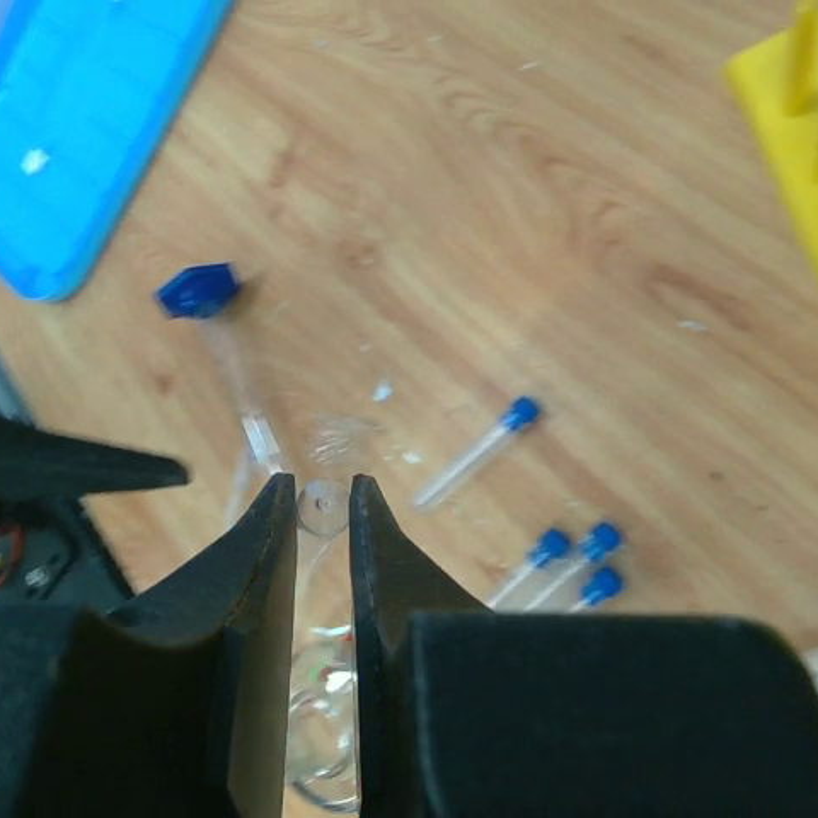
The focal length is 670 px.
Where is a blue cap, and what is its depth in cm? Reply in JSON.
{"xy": [198, 293], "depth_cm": 41.0}
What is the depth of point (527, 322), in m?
0.339
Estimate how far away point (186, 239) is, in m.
0.470
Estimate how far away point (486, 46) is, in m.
0.366
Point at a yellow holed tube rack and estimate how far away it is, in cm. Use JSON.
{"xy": [805, 123], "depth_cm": 27.2}
